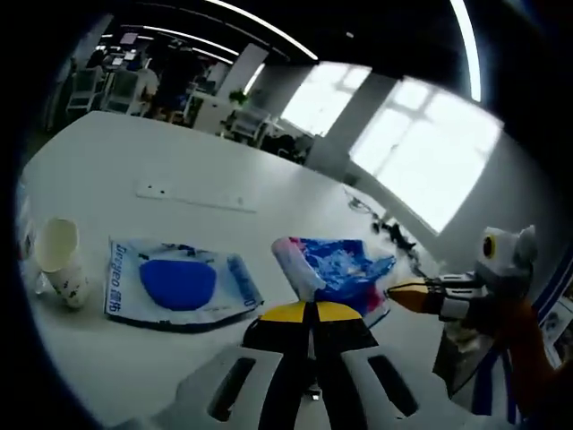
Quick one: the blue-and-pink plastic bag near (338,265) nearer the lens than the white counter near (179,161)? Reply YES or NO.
YES

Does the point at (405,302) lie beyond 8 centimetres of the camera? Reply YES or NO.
YES

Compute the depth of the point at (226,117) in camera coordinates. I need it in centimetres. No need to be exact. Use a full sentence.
Along the camera's viewing axis, the point at (226,117) is 248 centimetres out.

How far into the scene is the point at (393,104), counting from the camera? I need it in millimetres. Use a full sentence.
Looking through the camera, the point at (393,104) is about 2193 millimetres away.

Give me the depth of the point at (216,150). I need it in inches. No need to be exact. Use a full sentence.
Measured from the camera, the point at (216,150) is 25 inches away.

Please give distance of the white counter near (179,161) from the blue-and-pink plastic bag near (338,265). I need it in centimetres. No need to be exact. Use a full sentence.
The distance from the white counter near (179,161) to the blue-and-pink plastic bag near (338,265) is 51 centimetres.

